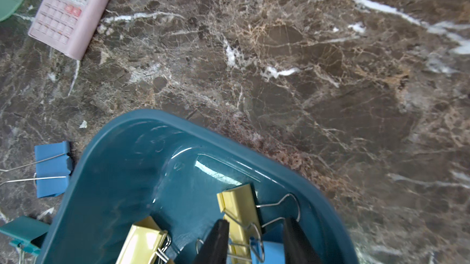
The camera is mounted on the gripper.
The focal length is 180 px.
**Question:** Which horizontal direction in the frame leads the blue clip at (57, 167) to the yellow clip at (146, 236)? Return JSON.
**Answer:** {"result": "right"}

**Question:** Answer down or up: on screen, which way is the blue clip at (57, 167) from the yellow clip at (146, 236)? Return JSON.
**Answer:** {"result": "up"}

